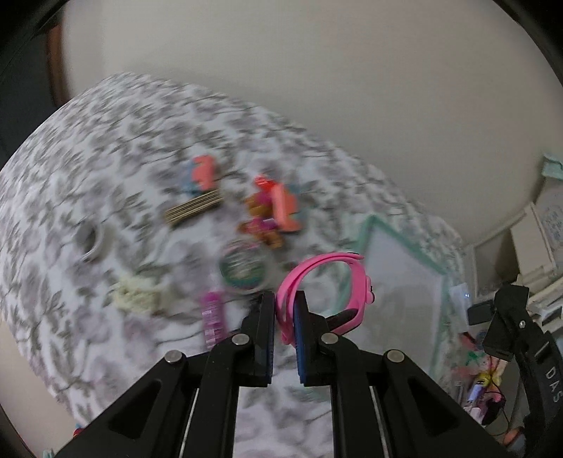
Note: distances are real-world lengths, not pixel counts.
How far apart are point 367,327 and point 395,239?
0.173 meters

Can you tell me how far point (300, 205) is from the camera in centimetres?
34.5

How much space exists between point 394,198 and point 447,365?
39.4cm

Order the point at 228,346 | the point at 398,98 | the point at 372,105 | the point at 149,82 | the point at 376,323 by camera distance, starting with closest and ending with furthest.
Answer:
the point at 228,346 < the point at 376,323 < the point at 398,98 < the point at 372,105 < the point at 149,82

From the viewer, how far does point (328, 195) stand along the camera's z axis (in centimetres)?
37.4

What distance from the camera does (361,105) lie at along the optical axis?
382 millimetres

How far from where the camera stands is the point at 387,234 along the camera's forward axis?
36.0 centimetres

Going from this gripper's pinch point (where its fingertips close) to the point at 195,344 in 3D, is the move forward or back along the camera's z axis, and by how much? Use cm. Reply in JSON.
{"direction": "forward", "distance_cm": 8.7}

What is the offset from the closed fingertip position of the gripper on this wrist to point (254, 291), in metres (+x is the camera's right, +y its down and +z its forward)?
(-0.029, 0.020, 0.105)

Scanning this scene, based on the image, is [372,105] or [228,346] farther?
[372,105]

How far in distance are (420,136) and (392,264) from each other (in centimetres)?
30.4

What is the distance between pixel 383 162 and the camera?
1.503ft

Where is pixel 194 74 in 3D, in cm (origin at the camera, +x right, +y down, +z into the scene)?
(-23.7, -45.9, 42.9)

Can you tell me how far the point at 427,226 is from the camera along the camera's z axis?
0.443 metres

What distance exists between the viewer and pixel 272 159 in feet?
1.227

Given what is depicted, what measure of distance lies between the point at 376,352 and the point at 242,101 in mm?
580

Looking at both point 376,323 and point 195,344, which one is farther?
point 376,323

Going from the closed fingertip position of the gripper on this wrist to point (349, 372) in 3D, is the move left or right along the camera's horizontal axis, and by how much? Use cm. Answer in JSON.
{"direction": "right", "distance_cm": 2.3}

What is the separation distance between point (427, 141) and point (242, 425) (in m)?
0.618

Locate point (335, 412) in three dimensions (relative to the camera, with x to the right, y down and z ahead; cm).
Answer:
(1.7, 5.1, 4.9)

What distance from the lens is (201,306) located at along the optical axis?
0.239 meters

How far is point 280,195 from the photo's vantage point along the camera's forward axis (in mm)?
299

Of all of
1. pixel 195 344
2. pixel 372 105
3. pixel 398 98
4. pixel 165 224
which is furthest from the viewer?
pixel 372 105

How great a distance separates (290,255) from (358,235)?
13.3 cm

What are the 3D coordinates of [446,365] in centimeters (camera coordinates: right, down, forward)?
(34.8, 25.9, 29.6)

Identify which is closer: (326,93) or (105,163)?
(105,163)

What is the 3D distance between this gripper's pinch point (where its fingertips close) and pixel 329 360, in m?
0.063
